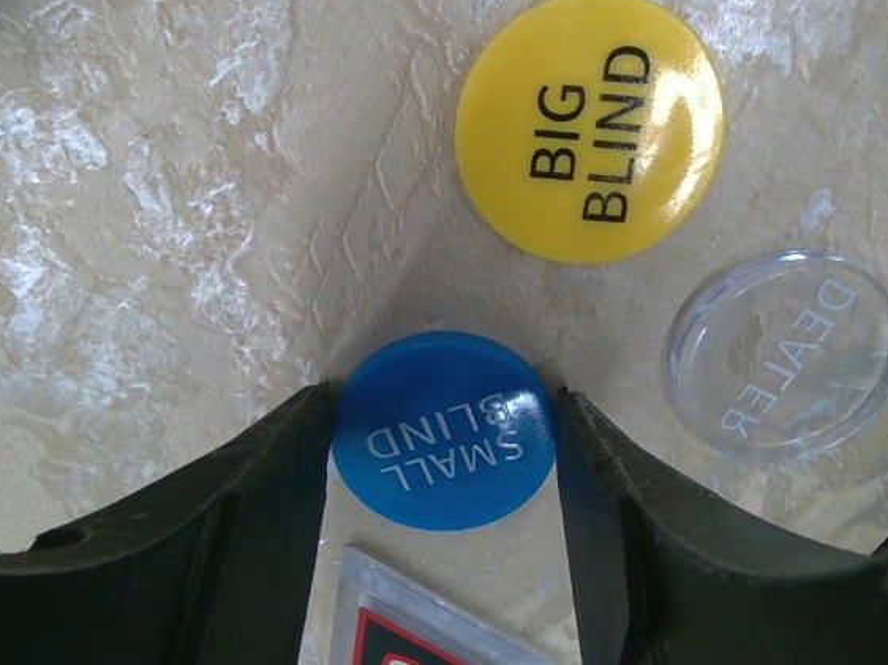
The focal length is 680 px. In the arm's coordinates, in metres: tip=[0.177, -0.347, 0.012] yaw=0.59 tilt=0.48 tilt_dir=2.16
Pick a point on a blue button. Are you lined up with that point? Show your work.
Blue button: at (443, 427)
Going straight down, the gripper lands at: (443, 403)
Offset right in the picture ~ 0.000 m
Offset up in the picture ~ -0.001 m
Picture right, in the arm's axes = (cos(yaw), sin(yaw)) = (cos(0.59), sin(0.59)) = (0.831, 0.556)
Picture up, in the arm's axes = (-sin(yaw), cos(yaw)) = (-0.556, 0.831)
Move = offset right * picture right + offset up * picture up = 0.000 * (0.831, 0.556) + (-0.001) * (-0.556, 0.831) = (0.001, -0.001) m
Target = tip + move = (0.177, -0.347) + (0.001, -0.001) = (0.178, -0.348) m
Length of the move = sqrt(0.001**2 + (-0.001)**2) = 0.001 m
Lined up (within 0.02 m)? 0.001 < 0.02, so yes
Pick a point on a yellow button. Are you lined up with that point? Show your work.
Yellow button: at (593, 111)
Going straight down, the gripper lands at: (443, 403)
Offset right in the picture ~ 0.028 m
Offset up in the picture ~ 0.063 m
Picture right, in the arm's axes = (cos(yaw), sin(yaw)) = (cos(0.59), sin(0.59)) = (0.831, 0.556)
Picture up, in the arm's axes = (-sin(yaw), cos(yaw)) = (-0.556, 0.831)
Move = offset right * picture right + offset up * picture up = 0.028 * (0.831, 0.556) + 0.063 * (-0.556, 0.831) = (-0.012, 0.068) m
Target = tip + move = (0.177, -0.347) + (-0.012, 0.068) = (0.165, -0.279) m
Length of the move = sqrt((-0.012)**2 + 0.068**2) = 0.069 m
Lined up (within 0.02 m)? 0.069 >= 0.02, so no
